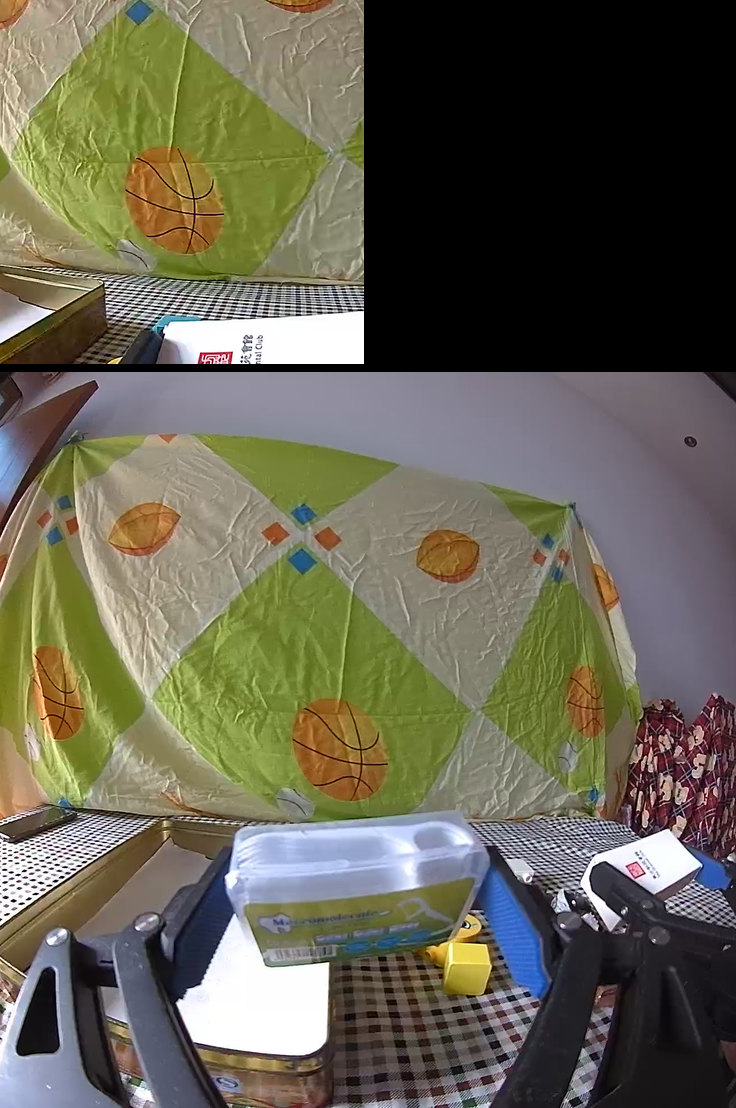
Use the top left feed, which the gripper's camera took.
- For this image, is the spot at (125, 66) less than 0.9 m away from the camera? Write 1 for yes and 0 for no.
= 1
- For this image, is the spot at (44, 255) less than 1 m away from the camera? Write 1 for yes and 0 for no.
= 1
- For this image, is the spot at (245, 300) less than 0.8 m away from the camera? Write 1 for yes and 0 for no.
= 1
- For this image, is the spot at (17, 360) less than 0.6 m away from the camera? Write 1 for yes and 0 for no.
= 1
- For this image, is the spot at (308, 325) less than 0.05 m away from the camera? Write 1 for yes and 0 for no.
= 0
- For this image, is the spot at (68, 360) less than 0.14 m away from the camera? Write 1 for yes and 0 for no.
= 0
